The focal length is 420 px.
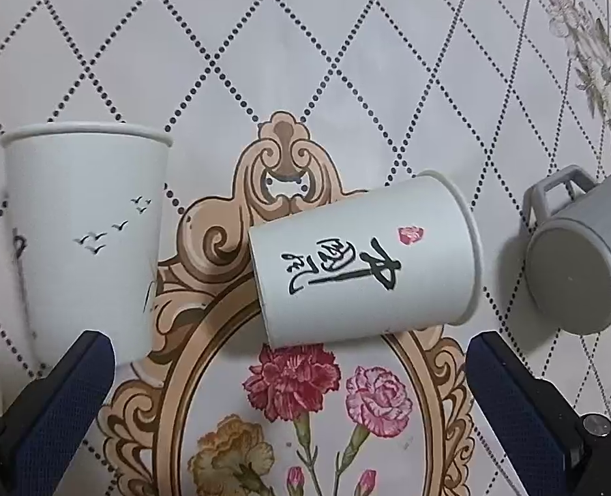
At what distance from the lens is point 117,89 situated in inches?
7.59

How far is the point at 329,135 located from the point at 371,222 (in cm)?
7.8

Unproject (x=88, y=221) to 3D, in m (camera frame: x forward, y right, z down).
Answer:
(0.131, -0.074, -0.008)

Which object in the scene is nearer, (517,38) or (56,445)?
(56,445)

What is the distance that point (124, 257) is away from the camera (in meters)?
0.143

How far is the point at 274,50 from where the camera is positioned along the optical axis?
0.217 meters

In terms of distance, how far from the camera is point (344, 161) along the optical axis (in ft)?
0.739

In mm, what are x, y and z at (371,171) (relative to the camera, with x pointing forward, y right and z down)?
(229, 37, -42)

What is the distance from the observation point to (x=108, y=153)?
0.131 meters

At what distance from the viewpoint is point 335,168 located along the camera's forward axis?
0.224 metres

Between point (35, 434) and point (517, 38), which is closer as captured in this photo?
point (35, 434)

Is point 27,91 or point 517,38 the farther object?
point 517,38

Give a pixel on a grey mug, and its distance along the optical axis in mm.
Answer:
(601, 255), 191 mm

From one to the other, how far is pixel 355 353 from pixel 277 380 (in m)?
0.044

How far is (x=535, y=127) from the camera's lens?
0.270 meters

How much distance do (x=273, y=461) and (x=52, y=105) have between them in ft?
0.733

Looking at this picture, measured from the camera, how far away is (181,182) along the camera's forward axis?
20.1 cm

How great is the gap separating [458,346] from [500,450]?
0.096 meters

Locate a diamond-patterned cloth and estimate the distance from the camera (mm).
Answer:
(294, 24), 221 mm
